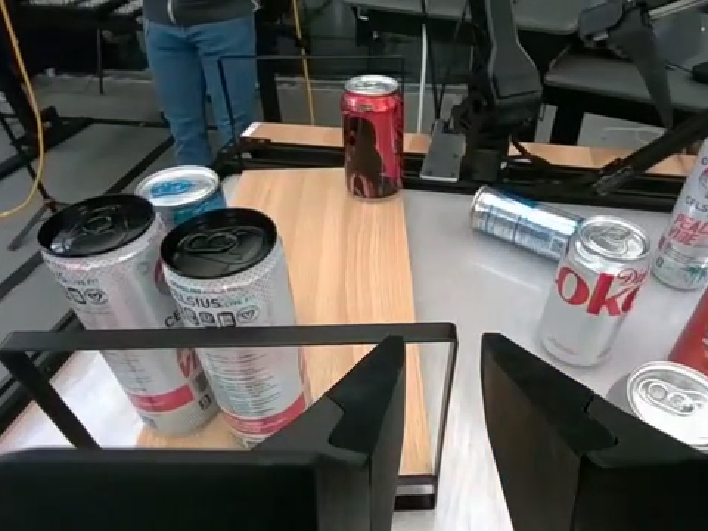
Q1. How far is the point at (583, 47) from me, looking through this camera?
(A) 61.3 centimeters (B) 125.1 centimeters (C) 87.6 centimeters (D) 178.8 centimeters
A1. (C) 87.6 centimeters

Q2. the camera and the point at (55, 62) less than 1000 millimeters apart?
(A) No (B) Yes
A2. (A) No

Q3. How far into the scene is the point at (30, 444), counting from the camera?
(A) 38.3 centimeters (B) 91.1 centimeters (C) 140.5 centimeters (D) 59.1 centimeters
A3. (A) 38.3 centimeters

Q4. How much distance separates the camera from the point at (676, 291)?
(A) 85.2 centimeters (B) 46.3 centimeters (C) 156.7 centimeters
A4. (B) 46.3 centimeters

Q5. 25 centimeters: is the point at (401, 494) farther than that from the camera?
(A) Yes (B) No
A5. (A) Yes

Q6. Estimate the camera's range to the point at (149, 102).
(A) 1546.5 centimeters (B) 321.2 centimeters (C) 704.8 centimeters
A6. (B) 321.2 centimeters

